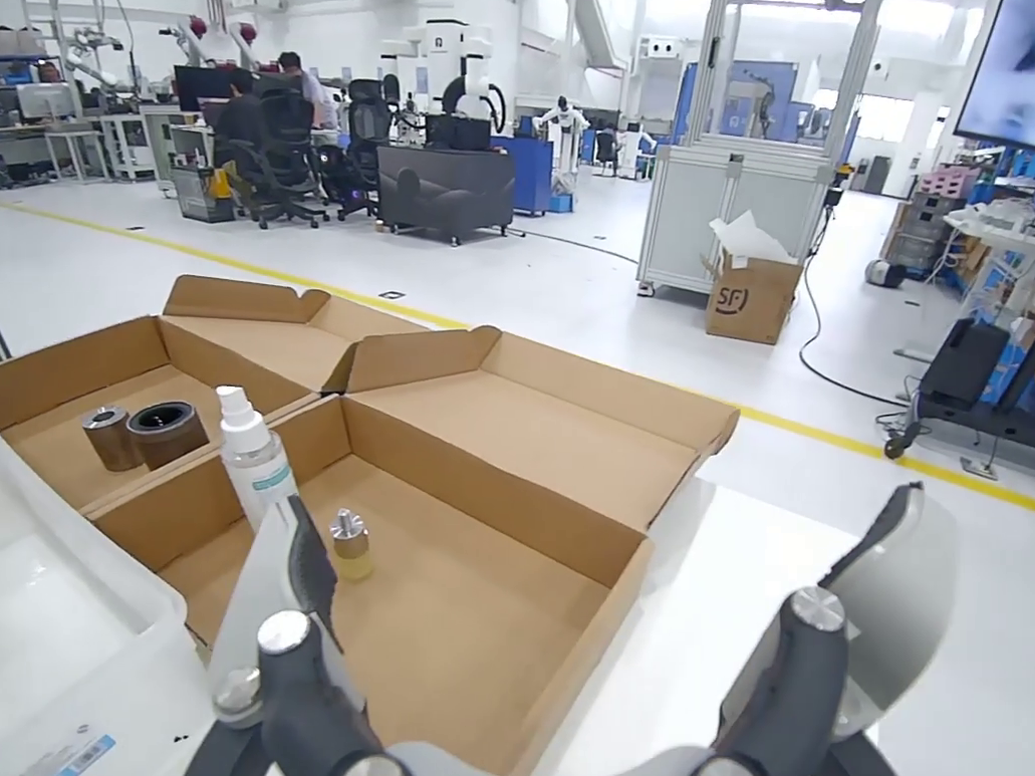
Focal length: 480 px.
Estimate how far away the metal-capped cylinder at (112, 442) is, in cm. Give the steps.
Real size ≈ 6.1 cm
Edge pixels: (102, 408), (121, 471)
Size in the image = √((121 - 102)² + (471 - 408)²) = 66 px
Distance = focal length × real size / size in the image = 480 × 6.1 / 66 = 44.4 cm
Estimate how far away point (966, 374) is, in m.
1.619
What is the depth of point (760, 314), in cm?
236.0
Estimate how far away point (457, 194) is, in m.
3.343
